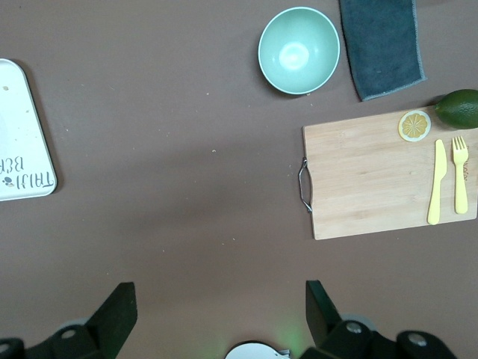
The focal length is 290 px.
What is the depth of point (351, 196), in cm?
57.3
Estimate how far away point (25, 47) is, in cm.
52.6
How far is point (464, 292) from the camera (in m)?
0.631
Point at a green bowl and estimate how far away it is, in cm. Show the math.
Position in the image: (299, 45)
Edge pixels: (258, 50), (339, 50)
Size in pixels = 339 - 258 = 81 px
True size ≈ 13.1 cm
Depth = focal length * true size / size in pixels = 290 * 13.1 / 81 = 46.9 cm
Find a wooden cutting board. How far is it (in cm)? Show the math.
Position in the image: (372, 176)
Edge pixels: (386, 113), (401, 228)
Size in pixels = sqrt((401 - 386)^2 + (228 - 113)^2) = 116 px
True size ≈ 23.4 cm
Depth = focal length * true size / size in pixels = 290 * 23.4 / 116 = 58.5 cm
